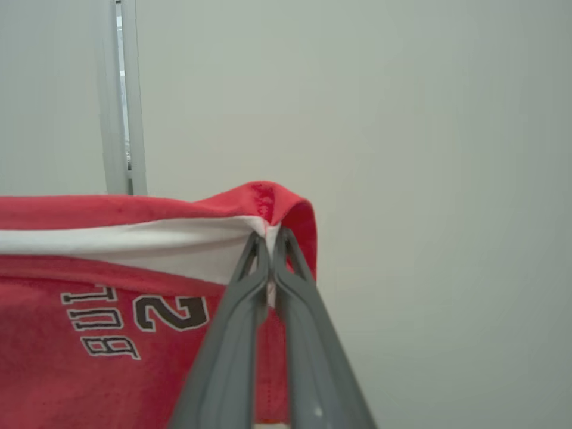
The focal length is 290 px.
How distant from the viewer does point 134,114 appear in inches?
20.55

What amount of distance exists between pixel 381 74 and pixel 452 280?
38.3cm

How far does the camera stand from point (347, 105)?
52.0 cm

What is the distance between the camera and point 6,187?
1.749 ft

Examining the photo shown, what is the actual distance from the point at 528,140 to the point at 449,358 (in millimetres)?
410

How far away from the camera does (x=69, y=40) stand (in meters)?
0.493

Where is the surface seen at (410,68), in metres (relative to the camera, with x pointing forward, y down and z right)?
(0.510, -0.246, 0.211)

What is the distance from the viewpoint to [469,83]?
51.0cm

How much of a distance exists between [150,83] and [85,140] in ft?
0.540

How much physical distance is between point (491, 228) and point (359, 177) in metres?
0.243

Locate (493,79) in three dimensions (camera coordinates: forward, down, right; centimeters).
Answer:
(50.8, -22.5, 34.5)

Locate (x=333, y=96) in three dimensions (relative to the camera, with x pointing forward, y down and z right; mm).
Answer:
(519, -205, 83)

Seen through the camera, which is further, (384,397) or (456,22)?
(384,397)

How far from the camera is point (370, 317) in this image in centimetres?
56.0

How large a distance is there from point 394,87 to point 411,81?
0.029 metres

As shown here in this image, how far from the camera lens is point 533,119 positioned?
0.513m

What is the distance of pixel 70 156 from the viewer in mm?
525

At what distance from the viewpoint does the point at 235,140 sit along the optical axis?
0.532 m

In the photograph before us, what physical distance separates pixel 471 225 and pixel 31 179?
2.713 feet
